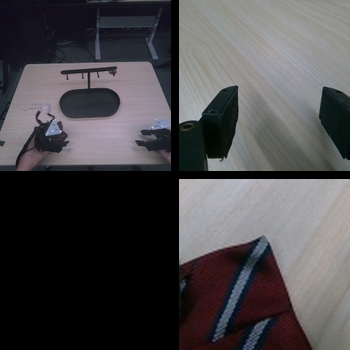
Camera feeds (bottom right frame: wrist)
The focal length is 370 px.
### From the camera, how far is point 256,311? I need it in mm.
About 130 mm from the camera.

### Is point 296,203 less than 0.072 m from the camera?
No

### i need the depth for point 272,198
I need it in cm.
It's roughly 14.9 cm from the lens.

